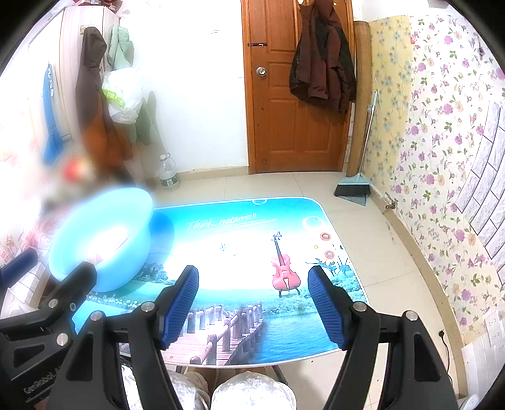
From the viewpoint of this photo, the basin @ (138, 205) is 13.9 inches away.
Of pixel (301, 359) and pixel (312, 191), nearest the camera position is pixel (301, 359).
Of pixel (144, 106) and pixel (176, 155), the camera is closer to pixel (144, 106).
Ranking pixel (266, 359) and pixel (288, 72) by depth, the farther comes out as pixel (288, 72).
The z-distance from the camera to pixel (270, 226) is 15.6 inches.
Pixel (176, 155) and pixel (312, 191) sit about 46.8 inches from each other.
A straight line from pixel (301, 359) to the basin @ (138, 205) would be 15.6 inches long.
